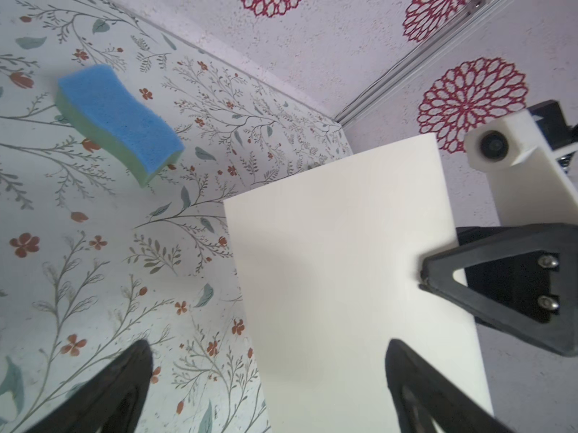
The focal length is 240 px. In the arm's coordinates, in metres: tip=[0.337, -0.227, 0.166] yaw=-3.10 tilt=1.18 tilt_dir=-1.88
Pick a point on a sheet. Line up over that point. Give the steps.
Sheet: pixel (348, 280)
Where the gripper would land: (136, 371)
Error right in the picture ≈ 0.061 m
Error up in the picture ≈ 0.040 m
Picture right, in the arm's axes = (cos(yaw), sin(yaw)) = (cos(-3.10), sin(-3.10)) = (-0.999, -0.042)
Picture up, in the arm's axes = (-sin(yaw), cos(yaw)) = (0.042, -0.999)
Move = error right · picture right + error up · picture up = 0.061 · (-0.999, -0.042) + 0.040 · (0.042, -0.999) = (-0.059, -0.043) m
Target = tip + move = (0.337, -0.227) + (-0.059, -0.043) = (0.278, -0.270) m
Distance to move = √((-0.059)² + (-0.043)²) = 0.073 m
Lined up before the move (within 0.02 m)? 0.073 ≥ 0.02, so no
